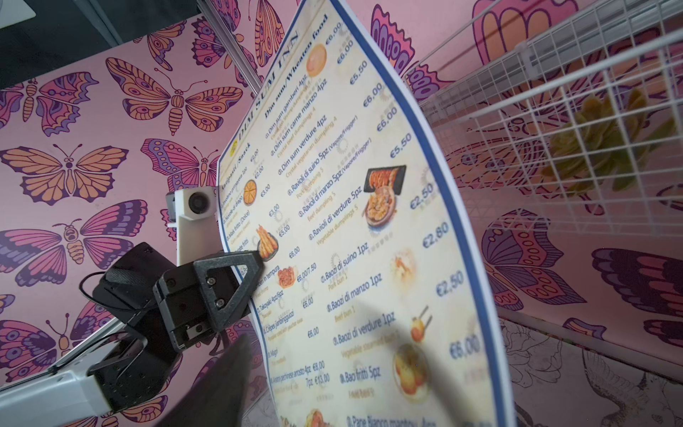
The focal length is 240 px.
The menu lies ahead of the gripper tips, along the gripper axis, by 1.8 centimetres.
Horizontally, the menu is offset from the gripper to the right.
